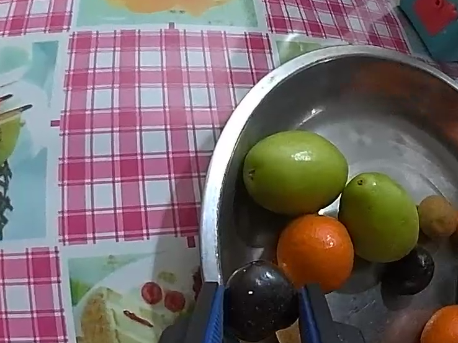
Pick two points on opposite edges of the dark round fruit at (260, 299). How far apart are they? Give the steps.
Real size ≈ 2.7 cm
Edge pixels: (260, 260), (260, 340)
Size in pixels = 340 - 260 = 80 px
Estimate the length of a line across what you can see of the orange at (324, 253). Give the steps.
Real size ≈ 3.4 cm
Edge pixels: (277, 244), (353, 259)
Size in pixels = sqrt((353 - 277)^2 + (259 - 244)^2) = 77 px
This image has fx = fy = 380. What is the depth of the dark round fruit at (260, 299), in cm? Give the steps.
Distance = focal length * real size / size in pixels = 380 * 2.7 / 80 = 12.8 cm
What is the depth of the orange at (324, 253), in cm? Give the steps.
Distance = focal length * real size / size in pixels = 380 * 3.4 / 77 = 16.8 cm
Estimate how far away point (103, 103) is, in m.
0.181
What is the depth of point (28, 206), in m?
0.154
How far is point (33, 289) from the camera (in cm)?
14.4
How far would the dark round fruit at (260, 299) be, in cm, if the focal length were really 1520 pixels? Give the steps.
Distance = focal length * real size / size in pixels = 1520 * 2.7 / 80 = 51.3 cm
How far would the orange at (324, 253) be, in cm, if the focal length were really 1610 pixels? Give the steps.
Distance = focal length * real size / size in pixels = 1610 * 3.4 / 77 = 71.1 cm
